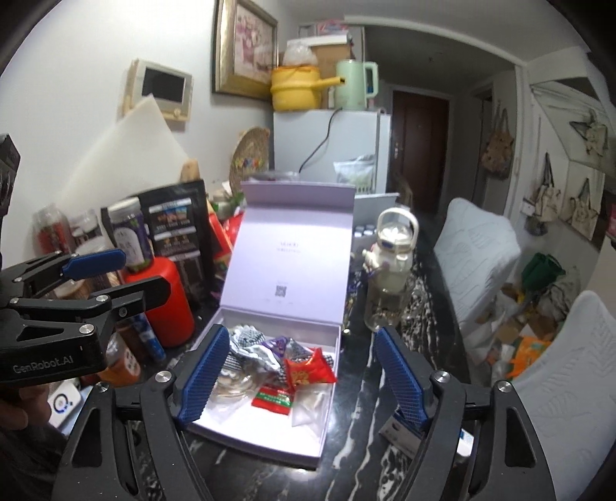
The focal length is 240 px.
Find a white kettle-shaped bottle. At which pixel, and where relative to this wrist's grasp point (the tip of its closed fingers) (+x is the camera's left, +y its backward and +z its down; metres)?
[393,247], offset (-0.183, -0.331, -0.069)

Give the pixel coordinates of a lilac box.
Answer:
(270, 443)

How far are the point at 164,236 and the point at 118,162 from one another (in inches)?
8.70

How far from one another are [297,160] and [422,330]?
844 millimetres

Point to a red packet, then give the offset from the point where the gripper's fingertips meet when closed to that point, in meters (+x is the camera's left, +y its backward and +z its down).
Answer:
[308,372], offset (-0.006, -0.158, 0.107)

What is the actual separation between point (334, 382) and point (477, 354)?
4.653 feet

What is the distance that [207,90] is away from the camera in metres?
0.59

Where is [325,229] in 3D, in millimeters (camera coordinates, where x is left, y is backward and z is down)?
(-42, -438, -61)

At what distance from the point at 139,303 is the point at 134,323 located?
0.29 metres

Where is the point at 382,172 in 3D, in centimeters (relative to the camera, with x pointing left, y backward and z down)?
(-33.2, -89.8, -37.6)

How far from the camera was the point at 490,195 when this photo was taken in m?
1.65

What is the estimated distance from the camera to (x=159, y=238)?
394 millimetres

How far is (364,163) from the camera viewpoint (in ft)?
2.13

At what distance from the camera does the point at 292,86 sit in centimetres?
77.0

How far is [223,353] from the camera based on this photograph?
0.362 feet

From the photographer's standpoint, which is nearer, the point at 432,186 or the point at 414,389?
the point at 414,389

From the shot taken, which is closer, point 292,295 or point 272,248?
point 292,295

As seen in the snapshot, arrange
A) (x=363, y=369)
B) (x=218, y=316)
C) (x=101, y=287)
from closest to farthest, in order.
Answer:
(x=101, y=287)
(x=363, y=369)
(x=218, y=316)

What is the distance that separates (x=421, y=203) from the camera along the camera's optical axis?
3436 mm

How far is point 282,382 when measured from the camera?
1.037 feet
